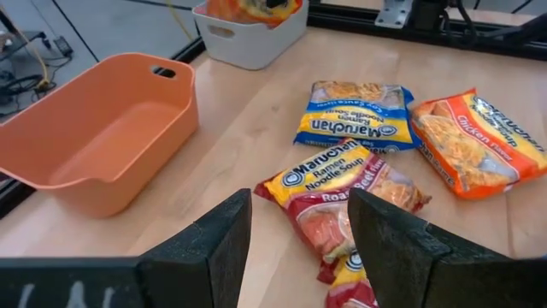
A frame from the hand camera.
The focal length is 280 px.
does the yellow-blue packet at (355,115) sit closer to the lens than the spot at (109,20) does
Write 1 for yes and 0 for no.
1
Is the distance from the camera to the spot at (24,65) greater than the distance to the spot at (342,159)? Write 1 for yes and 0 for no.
1
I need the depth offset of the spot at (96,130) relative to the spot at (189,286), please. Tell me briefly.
Something like 31.7 cm.
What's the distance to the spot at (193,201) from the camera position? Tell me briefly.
Somewhere near 30.3 cm.
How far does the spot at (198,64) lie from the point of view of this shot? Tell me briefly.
The depth is 49.5 cm.
